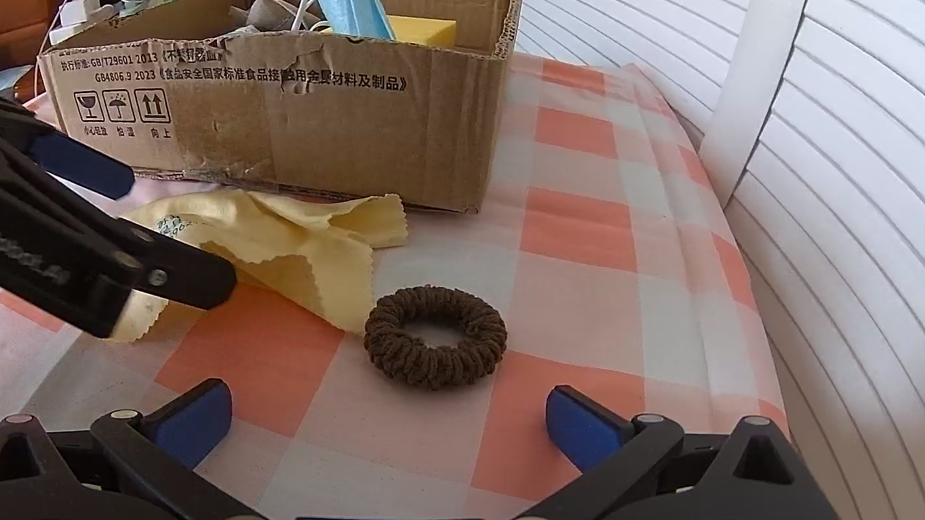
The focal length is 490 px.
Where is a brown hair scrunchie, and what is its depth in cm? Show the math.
Location: (397, 352)
Edges: (365, 326), (505, 349)
Apparent span = sqrt((505 - 365)^2 + (349 - 326)^2) = 142 px
Real span ≈ 4.7 cm
Depth = focal length * real span / apparent span = 490 * 4.7 / 142 = 16.2 cm
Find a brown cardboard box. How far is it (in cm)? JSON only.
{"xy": [339, 115], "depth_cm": 19.5}
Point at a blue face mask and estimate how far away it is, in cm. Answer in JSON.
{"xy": [349, 3], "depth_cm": 19.3}
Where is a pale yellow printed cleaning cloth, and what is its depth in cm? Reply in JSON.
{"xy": [309, 252], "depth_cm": 18.1}
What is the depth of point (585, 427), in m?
0.111
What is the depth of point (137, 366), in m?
0.157
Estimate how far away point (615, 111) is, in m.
0.333
